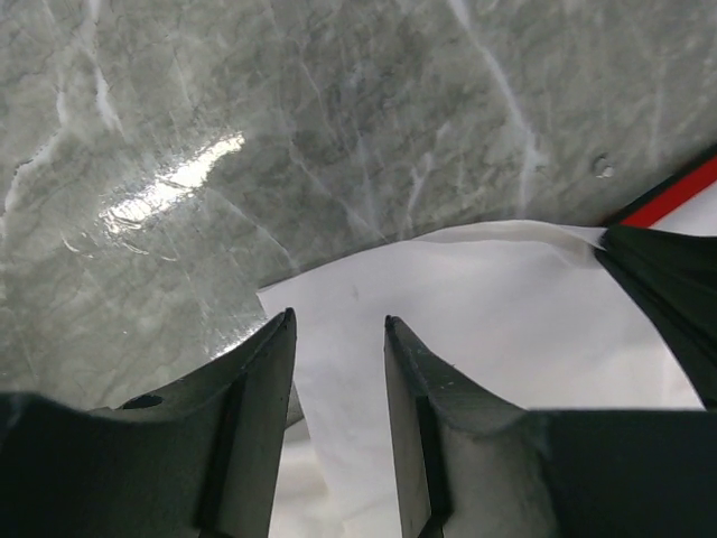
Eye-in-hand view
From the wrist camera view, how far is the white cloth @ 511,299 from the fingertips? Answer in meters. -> About 0.115 metres.
